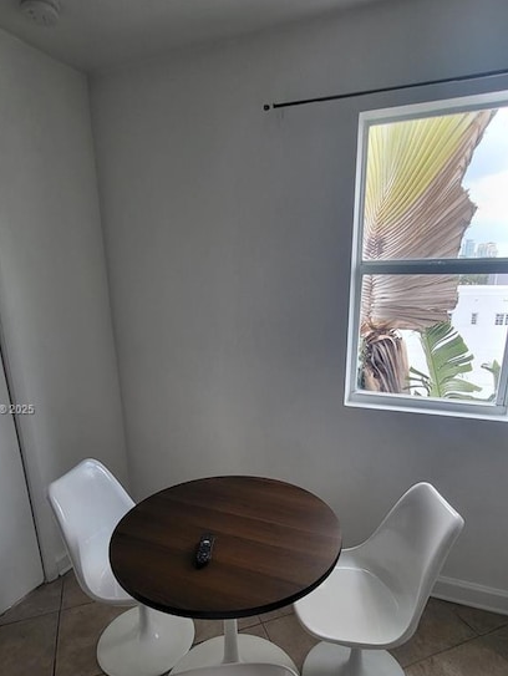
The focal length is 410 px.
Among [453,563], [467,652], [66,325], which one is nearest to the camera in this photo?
[467,652]

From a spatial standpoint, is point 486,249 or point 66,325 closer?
point 486,249

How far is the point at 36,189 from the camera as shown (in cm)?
219

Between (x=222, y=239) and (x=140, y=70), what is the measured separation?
0.91 meters

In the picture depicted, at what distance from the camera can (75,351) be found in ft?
7.68

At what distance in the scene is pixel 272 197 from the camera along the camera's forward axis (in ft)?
6.88

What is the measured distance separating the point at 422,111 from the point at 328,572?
1.87m

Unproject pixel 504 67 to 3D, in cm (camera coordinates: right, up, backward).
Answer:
(94, 97, -171)

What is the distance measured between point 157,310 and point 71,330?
47cm

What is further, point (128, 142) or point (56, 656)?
point (128, 142)

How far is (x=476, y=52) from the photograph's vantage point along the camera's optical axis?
68.8 inches

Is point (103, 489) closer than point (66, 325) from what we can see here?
Yes

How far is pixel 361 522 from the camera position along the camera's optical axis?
205cm

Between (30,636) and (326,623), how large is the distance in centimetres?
145

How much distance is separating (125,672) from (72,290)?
186 cm

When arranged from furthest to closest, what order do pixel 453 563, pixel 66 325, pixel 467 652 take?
pixel 66 325, pixel 453 563, pixel 467 652

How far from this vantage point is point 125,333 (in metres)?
2.55

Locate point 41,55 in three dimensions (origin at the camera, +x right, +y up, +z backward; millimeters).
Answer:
(-982, 1270, -2247)

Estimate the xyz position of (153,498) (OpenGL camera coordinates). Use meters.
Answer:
(-0.41, -0.67, -1.61)

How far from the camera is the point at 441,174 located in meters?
1.91

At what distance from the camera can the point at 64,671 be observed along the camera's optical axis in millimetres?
1538

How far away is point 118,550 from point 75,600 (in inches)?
43.2

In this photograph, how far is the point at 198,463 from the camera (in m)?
2.44
